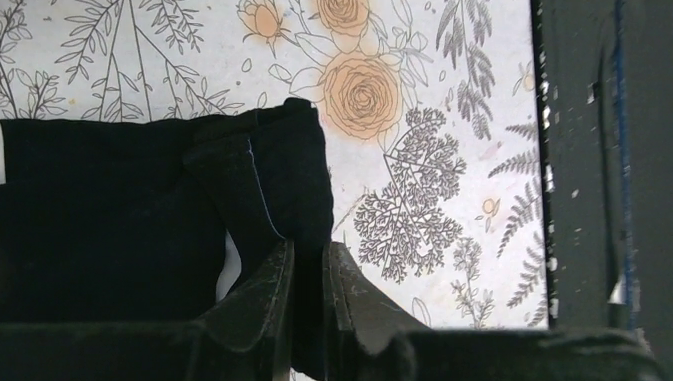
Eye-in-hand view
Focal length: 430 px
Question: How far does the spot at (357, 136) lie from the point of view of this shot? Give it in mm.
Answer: 199 millimeters

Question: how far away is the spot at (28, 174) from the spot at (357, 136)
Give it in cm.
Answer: 12.8 centimeters

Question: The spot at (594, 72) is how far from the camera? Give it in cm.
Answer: 25.9 centimeters

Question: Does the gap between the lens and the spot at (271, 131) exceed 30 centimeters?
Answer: no

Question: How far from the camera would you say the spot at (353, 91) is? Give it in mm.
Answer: 198 millimeters

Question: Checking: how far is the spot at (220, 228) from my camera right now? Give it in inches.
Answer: 6.3 inches

